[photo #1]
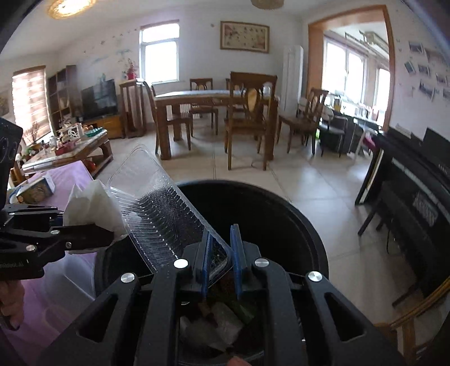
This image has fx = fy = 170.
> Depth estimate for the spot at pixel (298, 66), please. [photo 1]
2.30m
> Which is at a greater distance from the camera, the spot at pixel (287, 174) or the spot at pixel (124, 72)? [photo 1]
The spot at pixel (124, 72)
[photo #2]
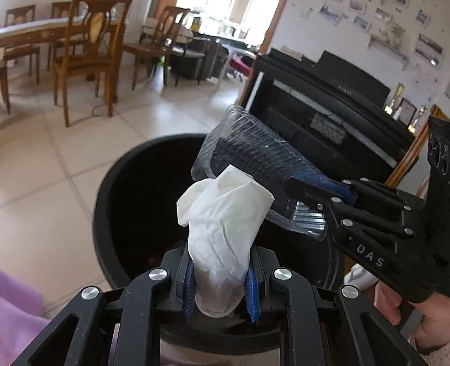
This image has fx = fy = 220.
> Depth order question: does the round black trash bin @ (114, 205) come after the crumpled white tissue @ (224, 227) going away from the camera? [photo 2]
Yes
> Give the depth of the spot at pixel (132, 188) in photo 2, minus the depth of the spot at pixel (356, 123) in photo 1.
-1.80m
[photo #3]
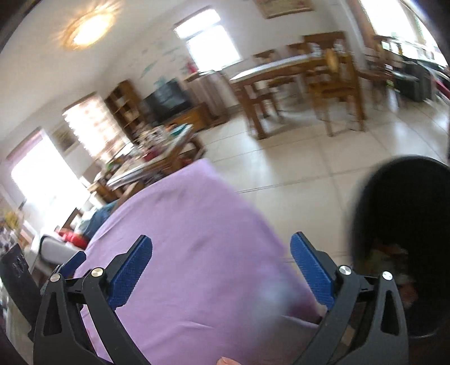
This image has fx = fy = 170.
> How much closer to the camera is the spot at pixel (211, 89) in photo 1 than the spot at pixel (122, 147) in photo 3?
0.98m
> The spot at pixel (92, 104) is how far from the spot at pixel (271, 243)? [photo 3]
4.82m
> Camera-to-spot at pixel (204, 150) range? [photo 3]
2.41m
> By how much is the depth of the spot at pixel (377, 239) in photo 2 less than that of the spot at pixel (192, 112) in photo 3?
2.95m
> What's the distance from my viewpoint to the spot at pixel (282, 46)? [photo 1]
2.35m
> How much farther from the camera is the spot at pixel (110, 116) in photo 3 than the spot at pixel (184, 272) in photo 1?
3.45m
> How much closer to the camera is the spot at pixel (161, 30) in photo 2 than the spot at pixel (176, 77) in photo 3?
0.95m
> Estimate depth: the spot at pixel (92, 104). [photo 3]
3.06m
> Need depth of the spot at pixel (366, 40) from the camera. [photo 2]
1.31m
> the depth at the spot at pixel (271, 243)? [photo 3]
0.20m
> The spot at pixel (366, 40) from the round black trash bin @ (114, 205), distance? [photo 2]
2.13m
